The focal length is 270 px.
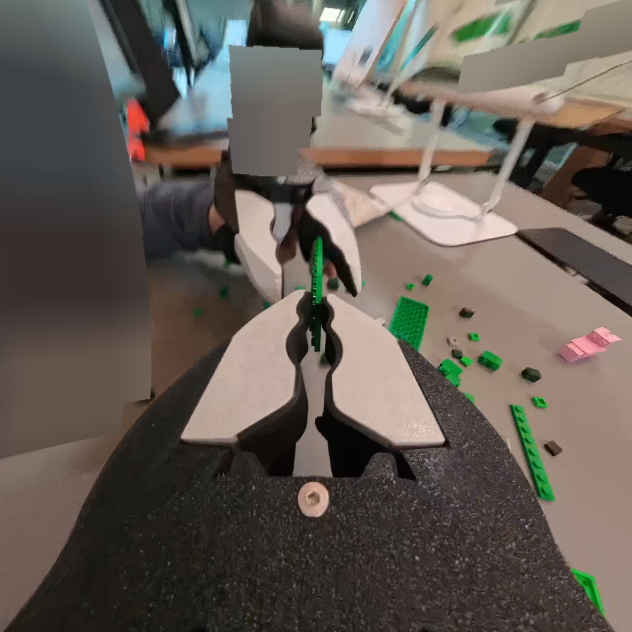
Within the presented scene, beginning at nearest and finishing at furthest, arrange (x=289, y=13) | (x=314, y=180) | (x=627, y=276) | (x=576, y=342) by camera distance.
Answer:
1. (x=289, y=13)
2. (x=314, y=180)
3. (x=576, y=342)
4. (x=627, y=276)

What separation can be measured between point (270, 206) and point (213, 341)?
0.129 meters

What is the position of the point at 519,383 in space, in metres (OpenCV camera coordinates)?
(0.174, 0.058, 0.228)

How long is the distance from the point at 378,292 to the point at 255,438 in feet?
0.855

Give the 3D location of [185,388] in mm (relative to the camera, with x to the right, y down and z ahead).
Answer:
(-37, 21, 76)

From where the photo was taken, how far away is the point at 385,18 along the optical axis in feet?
2.495

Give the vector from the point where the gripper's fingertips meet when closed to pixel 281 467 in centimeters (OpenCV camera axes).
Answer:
(-2.3, 10.8, 2.8)

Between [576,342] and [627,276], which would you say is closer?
[576,342]

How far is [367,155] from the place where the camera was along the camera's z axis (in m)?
0.562

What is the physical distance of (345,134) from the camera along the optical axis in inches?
25.04

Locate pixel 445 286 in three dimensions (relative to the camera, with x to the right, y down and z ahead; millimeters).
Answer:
(156, -35, 319)

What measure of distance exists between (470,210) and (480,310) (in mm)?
265

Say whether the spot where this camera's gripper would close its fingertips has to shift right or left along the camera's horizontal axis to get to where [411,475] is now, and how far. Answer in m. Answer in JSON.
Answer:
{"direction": "right", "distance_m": 0.021}

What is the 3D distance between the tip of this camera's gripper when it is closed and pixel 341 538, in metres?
0.109

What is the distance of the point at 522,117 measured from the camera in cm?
32.0

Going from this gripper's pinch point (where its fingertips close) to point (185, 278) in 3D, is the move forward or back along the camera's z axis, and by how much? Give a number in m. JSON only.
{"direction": "forward", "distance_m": 0.158}

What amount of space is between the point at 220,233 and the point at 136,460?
230 mm

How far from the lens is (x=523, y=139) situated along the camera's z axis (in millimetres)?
349

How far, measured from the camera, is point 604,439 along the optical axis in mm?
196

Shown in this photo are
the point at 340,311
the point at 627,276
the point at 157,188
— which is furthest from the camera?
the point at 627,276

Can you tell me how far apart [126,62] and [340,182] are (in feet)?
1.411

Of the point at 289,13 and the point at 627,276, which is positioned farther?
the point at 627,276

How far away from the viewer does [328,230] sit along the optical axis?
0.199m

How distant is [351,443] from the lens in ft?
0.229

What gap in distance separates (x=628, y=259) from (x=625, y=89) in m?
0.251

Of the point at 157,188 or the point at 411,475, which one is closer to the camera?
the point at 411,475

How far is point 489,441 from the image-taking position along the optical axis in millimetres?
64
